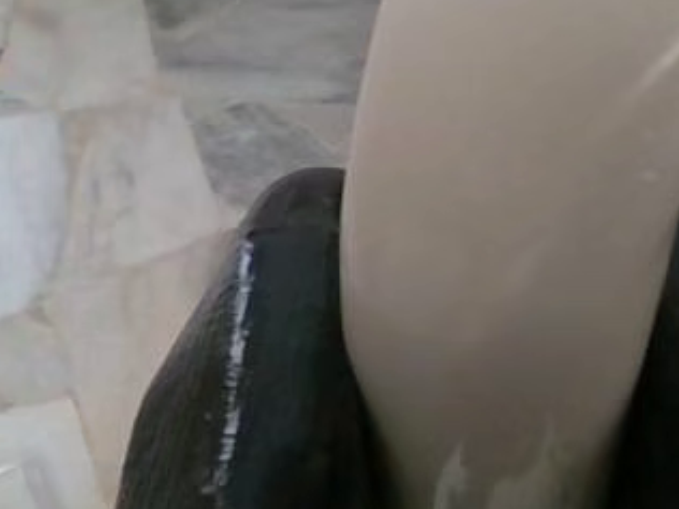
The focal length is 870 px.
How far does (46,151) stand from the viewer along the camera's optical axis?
3.764ft

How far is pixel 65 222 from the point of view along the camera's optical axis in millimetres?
1065

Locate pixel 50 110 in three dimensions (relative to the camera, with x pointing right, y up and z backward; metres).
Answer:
(-0.396, 0.199, -1.200)

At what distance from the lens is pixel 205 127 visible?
3.910 feet

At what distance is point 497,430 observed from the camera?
61mm

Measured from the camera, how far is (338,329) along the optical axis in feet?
0.21

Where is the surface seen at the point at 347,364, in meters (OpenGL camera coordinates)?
(0.001, -0.008, -0.062)

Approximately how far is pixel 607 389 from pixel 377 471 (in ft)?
0.06

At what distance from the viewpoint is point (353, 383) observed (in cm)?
6.2

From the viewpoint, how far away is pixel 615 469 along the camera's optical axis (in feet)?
0.22

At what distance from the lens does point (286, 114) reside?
121.8cm

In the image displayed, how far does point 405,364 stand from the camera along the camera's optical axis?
2.37 inches

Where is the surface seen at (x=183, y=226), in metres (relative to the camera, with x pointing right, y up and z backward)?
(-0.189, 0.035, -1.069)
